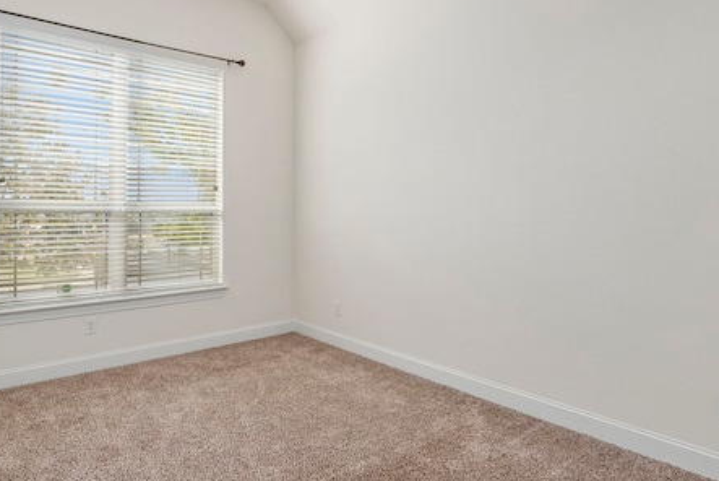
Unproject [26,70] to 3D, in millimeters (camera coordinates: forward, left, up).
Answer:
(3053, 2169, 1104)

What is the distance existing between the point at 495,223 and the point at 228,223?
2.19 metres

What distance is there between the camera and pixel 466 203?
329 centimetres

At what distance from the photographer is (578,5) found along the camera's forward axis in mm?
2692

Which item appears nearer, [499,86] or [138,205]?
[499,86]

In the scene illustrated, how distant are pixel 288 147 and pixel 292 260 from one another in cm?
105

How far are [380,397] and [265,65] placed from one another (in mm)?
2886

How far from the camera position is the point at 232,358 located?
3.86 m

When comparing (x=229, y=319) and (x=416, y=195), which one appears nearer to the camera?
(x=416, y=195)

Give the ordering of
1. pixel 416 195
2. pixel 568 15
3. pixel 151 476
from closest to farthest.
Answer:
pixel 151 476
pixel 568 15
pixel 416 195

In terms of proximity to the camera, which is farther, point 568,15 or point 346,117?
point 346,117

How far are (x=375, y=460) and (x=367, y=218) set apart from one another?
6.35 ft

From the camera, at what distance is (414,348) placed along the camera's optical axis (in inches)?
144

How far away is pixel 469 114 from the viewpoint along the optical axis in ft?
10.6

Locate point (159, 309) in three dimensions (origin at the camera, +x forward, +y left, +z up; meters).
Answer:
(3.82, 1.54, -0.53)

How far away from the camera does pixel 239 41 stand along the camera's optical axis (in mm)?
4103

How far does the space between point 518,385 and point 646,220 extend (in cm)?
118

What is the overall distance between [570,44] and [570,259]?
1146mm

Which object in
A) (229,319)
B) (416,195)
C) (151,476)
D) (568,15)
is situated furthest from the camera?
(229,319)

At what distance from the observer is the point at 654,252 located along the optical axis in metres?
2.52

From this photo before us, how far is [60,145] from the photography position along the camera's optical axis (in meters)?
3.22

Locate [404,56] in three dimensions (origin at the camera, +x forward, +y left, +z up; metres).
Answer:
(3.57, -0.32, 1.32)

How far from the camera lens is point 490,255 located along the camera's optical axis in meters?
3.18
